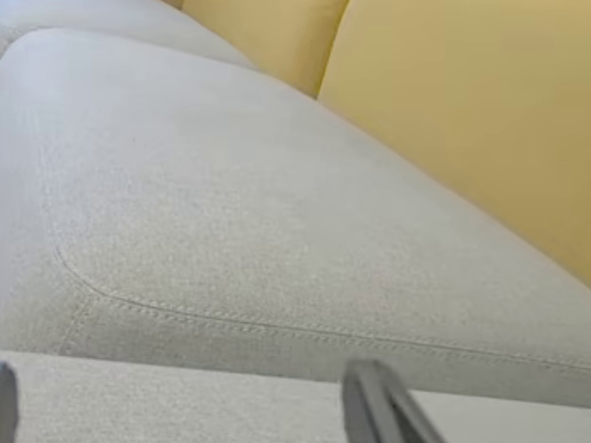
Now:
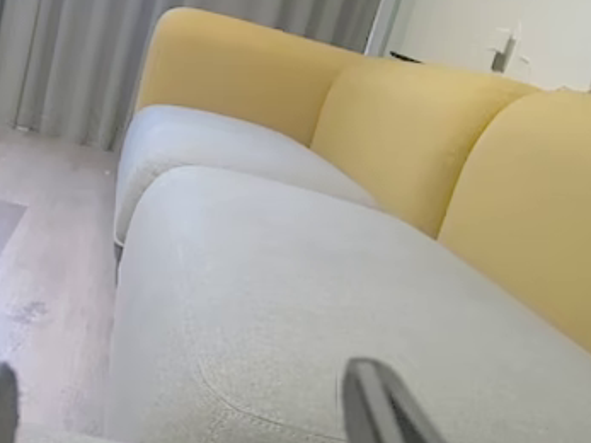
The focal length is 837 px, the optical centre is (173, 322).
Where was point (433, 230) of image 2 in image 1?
[312, 89]
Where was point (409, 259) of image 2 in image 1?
[288, 120]
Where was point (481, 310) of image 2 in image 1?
[367, 168]
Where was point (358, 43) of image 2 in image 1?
out of view
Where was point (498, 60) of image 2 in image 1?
out of view
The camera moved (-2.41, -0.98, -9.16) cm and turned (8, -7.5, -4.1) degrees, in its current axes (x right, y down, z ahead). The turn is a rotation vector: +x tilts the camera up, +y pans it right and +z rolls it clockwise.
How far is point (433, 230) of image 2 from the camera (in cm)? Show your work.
Same point in image 1: (312, 89)
Lens distortion: small
Without the rotation = (312, 89) rotated by (-8, 7.5, 4.1) degrees = (435, 220)
Disparity in y = 220 − 230 = -10 px
Pixels from centre = 220 − 322 = -102 px
Depth = (focal length × move down − pixels from centre × move ahead) / disparity = (837 × (-0.98) − (-102) × (-9.16)) / (-10) = (-820.26 − 934.32) / (-10) = -1754.58 / (-10) = 175.5 cm
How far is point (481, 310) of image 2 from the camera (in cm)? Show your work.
Same point in image 1: (367, 168)
Lens distortion: small
Without the rotation = (367, 168) rotated by (-8, 7.5, 4.1) degrees = (490, 301)
Disparity in x = 490 − 481 = 9 px, too small to triangulate
Depth by eye ≈ 100.2 cm
